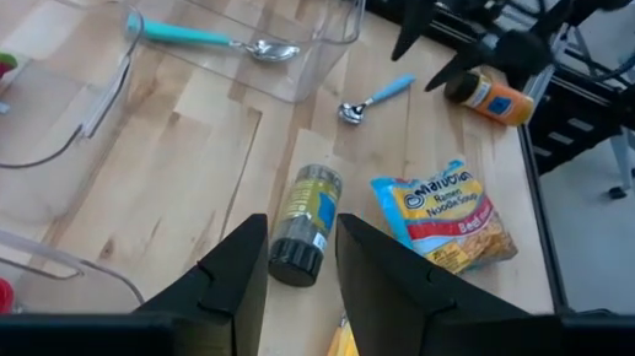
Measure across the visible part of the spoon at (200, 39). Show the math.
Actual size: about 18.5 cm
Edges: (142, 30), (295, 55)
Size in pixels = sqrt((295 - 142)^2 + (55 - 30)^2) = 155 px
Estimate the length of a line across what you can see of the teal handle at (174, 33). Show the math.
Actual size: about 9.7 cm
Edges: (143, 28), (228, 44)
Size in pixels = sqrt((228 - 143)^2 + (44 - 28)^2) = 86 px
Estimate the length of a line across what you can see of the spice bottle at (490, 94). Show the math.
Actual size: about 4.2 cm
Edges: (482, 113), (495, 84)
Size in pixels = sqrt((495 - 482)^2 + (113 - 84)^2) = 32 px
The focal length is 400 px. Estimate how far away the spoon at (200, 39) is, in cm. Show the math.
Depth = focal length * actual size / size in pixels = 400 * 18.5 / 155 = 47.7 cm
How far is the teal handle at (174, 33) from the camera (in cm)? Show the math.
Depth = focal length * actual size / size in pixels = 400 * 9.7 / 86 = 45.1 cm
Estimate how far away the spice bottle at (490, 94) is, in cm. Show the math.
Depth = focal length * actual size / size in pixels = 400 * 4.2 / 32 = 52.5 cm
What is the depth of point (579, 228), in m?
1.801
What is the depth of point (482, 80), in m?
0.534
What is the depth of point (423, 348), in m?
0.060
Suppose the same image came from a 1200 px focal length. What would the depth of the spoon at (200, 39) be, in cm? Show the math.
Depth = focal length * actual size / size in pixels = 1200 * 18.5 / 155 = 143.2 cm
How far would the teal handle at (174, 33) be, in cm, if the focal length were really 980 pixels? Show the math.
Depth = focal length * actual size / size in pixels = 980 * 9.7 / 86 = 110.5 cm
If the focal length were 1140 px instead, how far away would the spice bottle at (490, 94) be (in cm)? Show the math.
Depth = focal length * actual size / size in pixels = 1140 * 4.2 / 32 = 149.6 cm
